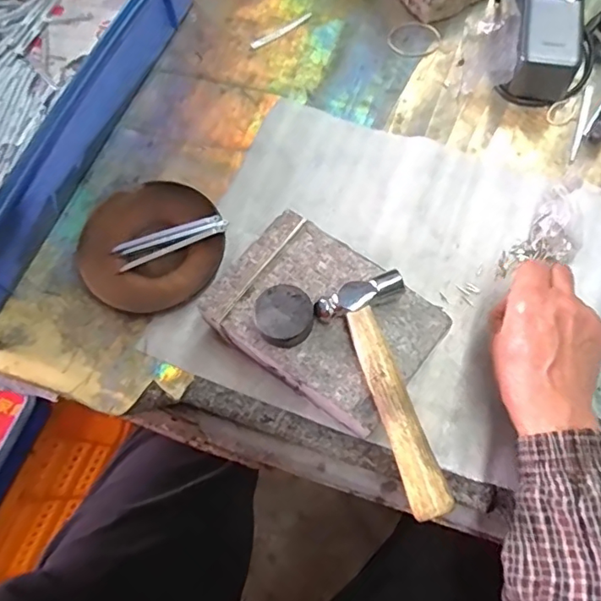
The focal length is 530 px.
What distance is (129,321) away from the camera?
439mm

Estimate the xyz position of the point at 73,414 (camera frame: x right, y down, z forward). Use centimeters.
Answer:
(-30.9, 15.6, 76.3)

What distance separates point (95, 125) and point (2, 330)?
188mm

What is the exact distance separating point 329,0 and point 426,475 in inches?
18.63

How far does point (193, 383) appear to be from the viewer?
1.355ft

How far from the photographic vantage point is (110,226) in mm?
451

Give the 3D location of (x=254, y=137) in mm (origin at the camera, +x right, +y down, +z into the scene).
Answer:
(-42, -151, 491)

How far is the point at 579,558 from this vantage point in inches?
11.43

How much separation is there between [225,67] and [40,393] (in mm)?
337

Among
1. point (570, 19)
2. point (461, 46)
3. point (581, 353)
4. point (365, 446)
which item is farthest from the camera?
point (461, 46)

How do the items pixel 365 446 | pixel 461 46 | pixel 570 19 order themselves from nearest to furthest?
pixel 365 446 < pixel 570 19 < pixel 461 46

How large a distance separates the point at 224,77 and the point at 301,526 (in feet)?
2.288

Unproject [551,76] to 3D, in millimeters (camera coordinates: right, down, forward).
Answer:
(226, -202, 459)

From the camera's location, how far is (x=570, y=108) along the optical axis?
0.484 m

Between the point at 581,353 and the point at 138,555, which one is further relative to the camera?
the point at 138,555

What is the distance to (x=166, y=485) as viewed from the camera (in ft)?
1.494

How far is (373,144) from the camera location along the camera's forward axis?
1.572 ft

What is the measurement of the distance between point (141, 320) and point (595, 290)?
36.9 cm

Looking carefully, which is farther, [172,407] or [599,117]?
[599,117]

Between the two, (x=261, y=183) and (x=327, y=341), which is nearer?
(x=327, y=341)

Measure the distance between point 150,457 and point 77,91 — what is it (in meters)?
0.306

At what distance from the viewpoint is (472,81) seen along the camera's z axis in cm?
49.4

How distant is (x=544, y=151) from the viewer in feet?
1.544
